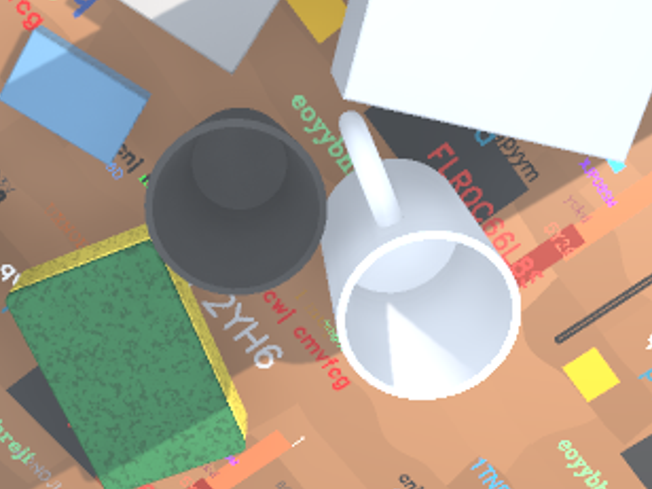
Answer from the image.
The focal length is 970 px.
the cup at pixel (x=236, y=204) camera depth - 443 mm
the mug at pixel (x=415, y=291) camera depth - 458 mm
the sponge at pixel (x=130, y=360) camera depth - 431 mm
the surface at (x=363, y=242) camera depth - 361 mm
